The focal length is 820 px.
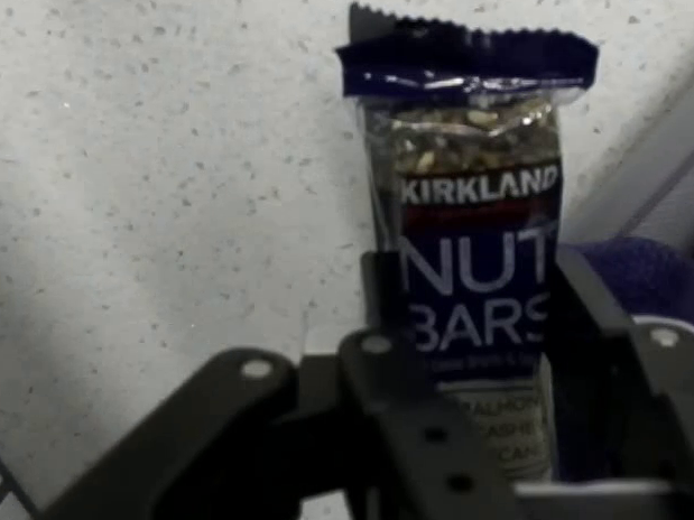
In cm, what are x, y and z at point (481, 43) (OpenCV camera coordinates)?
(2.4, -3.8, 14.2)

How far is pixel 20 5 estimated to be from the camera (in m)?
0.23

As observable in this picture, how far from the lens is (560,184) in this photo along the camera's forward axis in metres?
0.15

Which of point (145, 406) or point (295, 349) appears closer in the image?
point (295, 349)

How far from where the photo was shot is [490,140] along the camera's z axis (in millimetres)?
143

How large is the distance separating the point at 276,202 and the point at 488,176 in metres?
0.12

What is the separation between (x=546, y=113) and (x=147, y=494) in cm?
9.3

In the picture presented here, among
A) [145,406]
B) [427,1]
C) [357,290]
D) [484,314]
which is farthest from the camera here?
[145,406]

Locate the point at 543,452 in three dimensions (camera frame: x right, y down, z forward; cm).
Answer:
(3.9, 3.8, 16.7)

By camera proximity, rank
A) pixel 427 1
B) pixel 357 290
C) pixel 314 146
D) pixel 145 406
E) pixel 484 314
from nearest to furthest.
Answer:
1. pixel 484 314
2. pixel 427 1
3. pixel 314 146
4. pixel 357 290
5. pixel 145 406

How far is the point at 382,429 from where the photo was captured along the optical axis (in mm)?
100

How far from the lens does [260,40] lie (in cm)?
22.6

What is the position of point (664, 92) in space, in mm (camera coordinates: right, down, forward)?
(84, -45, 218)

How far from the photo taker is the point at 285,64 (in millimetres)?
228

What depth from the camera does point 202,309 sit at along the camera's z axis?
0.890ft

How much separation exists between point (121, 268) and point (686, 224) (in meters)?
0.17

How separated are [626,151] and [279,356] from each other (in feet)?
0.46

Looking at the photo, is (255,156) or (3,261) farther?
(3,261)

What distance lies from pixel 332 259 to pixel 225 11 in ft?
0.27

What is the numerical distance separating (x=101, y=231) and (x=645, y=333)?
0.604ft

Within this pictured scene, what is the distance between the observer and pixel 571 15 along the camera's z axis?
21.2 cm

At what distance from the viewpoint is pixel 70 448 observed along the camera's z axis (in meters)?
0.31

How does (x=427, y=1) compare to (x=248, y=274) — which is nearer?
(x=427, y=1)
